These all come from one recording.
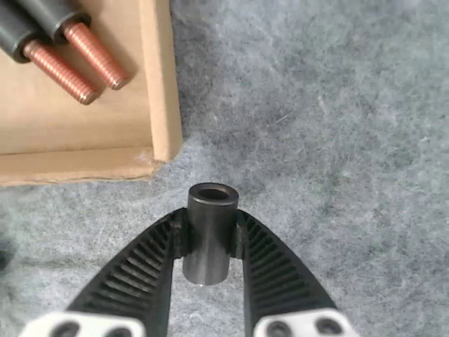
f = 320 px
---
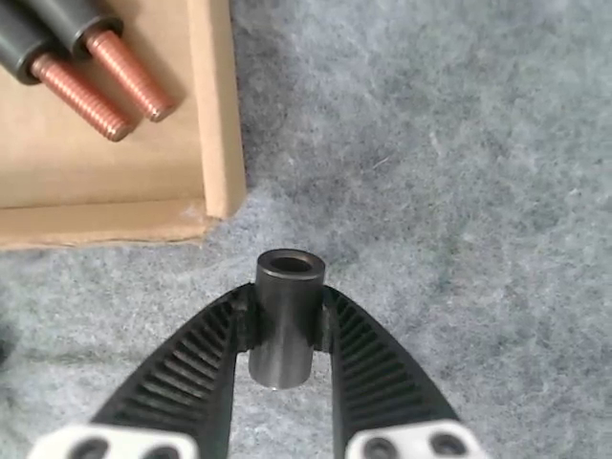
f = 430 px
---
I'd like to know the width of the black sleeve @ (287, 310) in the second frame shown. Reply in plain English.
It's about 0.018 m across.

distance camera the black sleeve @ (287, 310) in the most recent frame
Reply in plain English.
Somewhere near 0.116 m.

